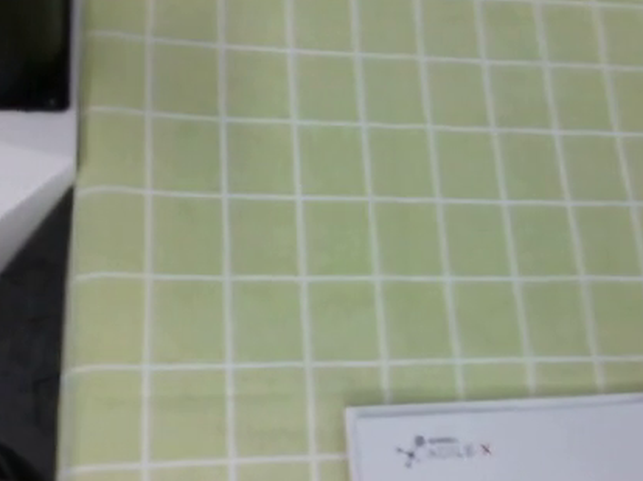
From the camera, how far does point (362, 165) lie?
1.747 feet

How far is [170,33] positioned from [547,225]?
0.243 meters

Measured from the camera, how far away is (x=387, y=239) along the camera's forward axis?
0.515m

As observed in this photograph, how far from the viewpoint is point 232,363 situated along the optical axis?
1.543 ft

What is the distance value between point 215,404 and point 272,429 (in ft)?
0.101

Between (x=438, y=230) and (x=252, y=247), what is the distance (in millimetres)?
106

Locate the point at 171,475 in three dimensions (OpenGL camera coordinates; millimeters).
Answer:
(-71, -112, -442)

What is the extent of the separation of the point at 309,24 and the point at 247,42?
0.041 meters

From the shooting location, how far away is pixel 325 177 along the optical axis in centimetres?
52.5

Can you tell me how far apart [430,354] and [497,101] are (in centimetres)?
17.0

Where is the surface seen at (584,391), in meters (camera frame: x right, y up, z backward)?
(0.142, -0.082, -0.502)

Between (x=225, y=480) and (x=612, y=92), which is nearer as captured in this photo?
(x=225, y=480)

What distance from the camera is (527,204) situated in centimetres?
54.2

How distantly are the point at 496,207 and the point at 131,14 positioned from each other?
23.6 cm

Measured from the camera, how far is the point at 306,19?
0.567 metres

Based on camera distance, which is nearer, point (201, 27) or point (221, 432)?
point (221, 432)

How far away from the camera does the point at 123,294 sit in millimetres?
477

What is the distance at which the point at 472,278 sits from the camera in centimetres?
51.5

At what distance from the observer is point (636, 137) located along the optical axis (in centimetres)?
57.5

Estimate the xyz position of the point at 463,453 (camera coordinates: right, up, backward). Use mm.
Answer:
(72, -108, -470)
